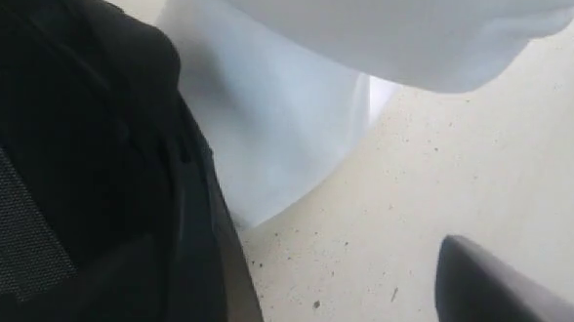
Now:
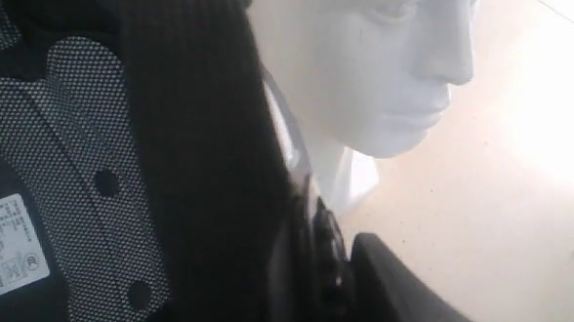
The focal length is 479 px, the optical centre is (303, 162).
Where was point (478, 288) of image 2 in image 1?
[539, 190]
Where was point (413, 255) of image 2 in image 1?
[453, 168]
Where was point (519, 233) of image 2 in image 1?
[571, 103]
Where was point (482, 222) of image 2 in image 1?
[525, 100]
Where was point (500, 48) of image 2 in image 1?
out of view
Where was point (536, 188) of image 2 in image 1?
out of view
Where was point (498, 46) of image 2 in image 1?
out of view
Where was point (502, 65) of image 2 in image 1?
out of view
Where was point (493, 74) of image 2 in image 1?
out of view
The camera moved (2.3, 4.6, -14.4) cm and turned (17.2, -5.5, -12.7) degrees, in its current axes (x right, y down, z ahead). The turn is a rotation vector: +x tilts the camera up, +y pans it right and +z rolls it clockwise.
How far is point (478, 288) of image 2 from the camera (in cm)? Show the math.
In image 1: (539, 190)
Lens distortion: small
With the camera's turn undone = (539, 190) rotated by (-17.2, 5.5, 12.7) degrees = (592, 413)
Disparity in y = 413 − 288 = 125 px
Pixels from centre = 413 − 162 = 251 px
Depth = (focal length × move down − pixels from centre × move ahead) / disparity = (479 × 4.6 − 251 × (-14.4)) / 125 = (2203.4 − (-3614.4)) / 125 = 5817.8 / 125 = 46.5 cm
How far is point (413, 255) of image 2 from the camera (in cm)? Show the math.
In image 1: (453, 168)
Lens distortion: small
With the camera's turn undone = (453, 168) rotated by (-17.2, 5.5, 12.7) degrees = (494, 362)
Disparity in y = 362 − 255 = 107 px
Pixels from centre = 362 − 162 = 200 px
Depth = (focal length × move down − pixels from centre × move ahead) / disparity = (479 × 4.6 − 200 × (-14.4)) / 107 = (2203.4 − (-2880)) / 107 = 5083.4 / 107 = 47.5 cm
